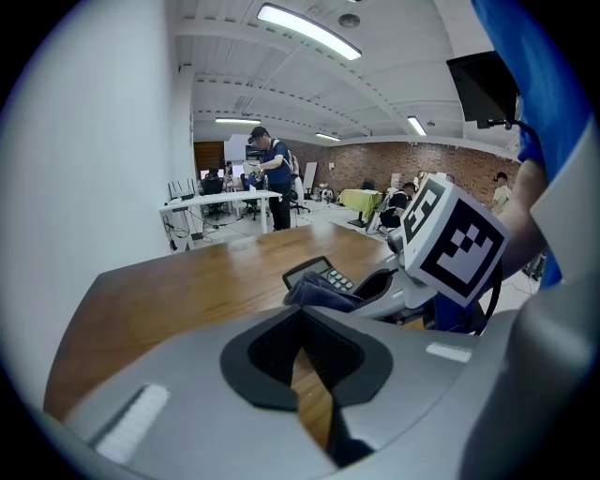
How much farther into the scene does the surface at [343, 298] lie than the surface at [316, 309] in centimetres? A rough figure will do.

7 centimeters.

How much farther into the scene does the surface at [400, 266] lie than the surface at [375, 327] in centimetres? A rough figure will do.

6 centimeters.

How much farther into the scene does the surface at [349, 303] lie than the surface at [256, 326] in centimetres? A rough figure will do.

8 centimeters.

